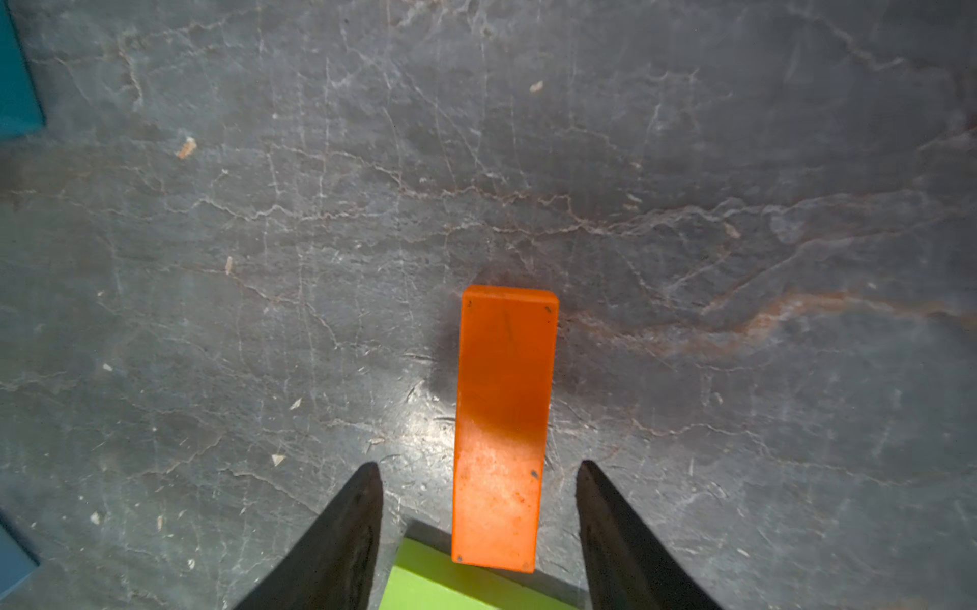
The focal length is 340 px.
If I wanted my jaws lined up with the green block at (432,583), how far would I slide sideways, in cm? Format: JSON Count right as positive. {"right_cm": -1.8}
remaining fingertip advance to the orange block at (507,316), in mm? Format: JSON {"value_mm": 24}
